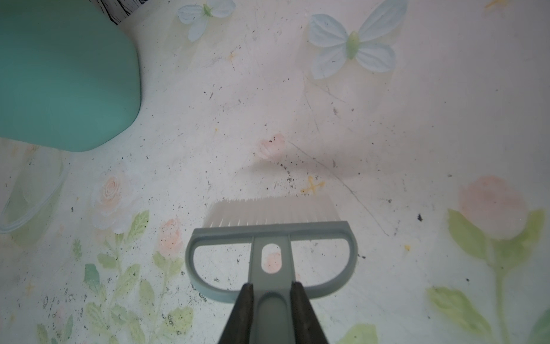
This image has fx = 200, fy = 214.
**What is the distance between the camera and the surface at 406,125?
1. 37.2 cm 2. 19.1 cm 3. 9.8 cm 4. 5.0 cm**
2. 19.1 cm

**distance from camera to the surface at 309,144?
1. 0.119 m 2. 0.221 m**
2. 0.221 m

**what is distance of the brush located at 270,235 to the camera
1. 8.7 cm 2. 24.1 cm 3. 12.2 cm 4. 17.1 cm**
3. 12.2 cm

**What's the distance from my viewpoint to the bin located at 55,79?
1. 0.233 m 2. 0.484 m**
1. 0.233 m

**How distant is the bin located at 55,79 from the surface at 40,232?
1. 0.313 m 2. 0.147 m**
1. 0.313 m

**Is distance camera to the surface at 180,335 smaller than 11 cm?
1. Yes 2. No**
2. No

